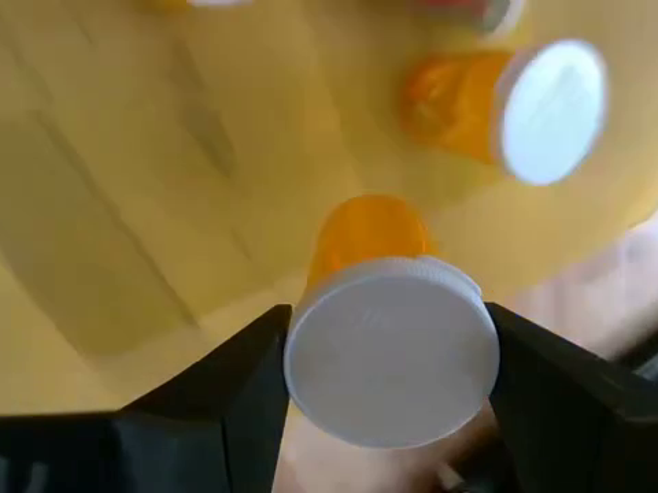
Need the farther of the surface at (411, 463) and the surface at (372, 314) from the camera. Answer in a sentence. Looking at the surface at (411, 463) and the surface at (372, 314), the one further back is the surface at (411, 463).
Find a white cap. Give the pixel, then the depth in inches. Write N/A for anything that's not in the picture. (391, 348), 3.4 in
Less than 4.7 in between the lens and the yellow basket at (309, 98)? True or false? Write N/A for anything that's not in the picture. N/A
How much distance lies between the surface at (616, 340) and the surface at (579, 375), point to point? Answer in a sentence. distance from the surface at (616, 340) to the surface at (579, 375) is roughly 11.2 in
